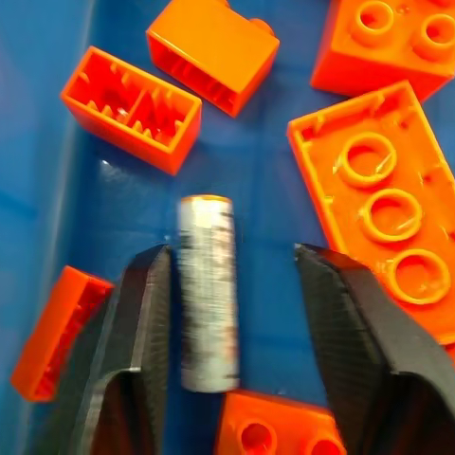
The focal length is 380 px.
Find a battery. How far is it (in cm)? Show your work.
Position in the image: (209, 295)
Edges: (204, 194), (210, 392)
Span in pixels = √((210 - 204)² + (392 - 194)²) = 198 px
Physical span ≈ 5.2 cm
Depth = focal length × physical span / span in pixels = 380 × 5.2 / 198 = 10.0 cm
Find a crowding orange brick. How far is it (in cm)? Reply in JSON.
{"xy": [380, 209], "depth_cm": 10.0}
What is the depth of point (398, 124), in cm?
10.4
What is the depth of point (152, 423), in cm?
6.7
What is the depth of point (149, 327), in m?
0.070
